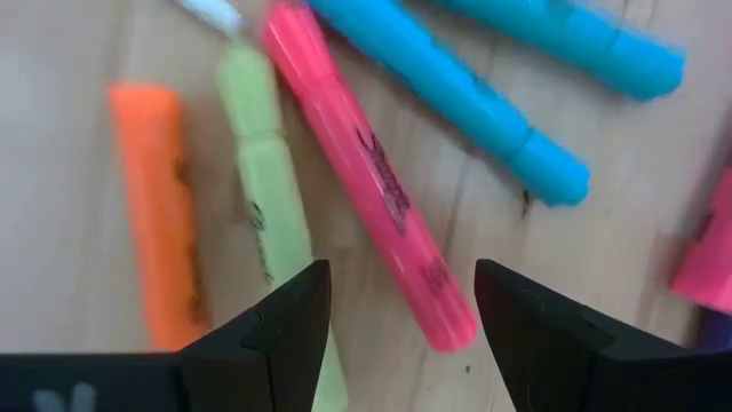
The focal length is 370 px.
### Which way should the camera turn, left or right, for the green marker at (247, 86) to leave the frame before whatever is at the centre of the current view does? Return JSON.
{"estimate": "right"}

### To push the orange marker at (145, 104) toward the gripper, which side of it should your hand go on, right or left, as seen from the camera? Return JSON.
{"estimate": "left"}

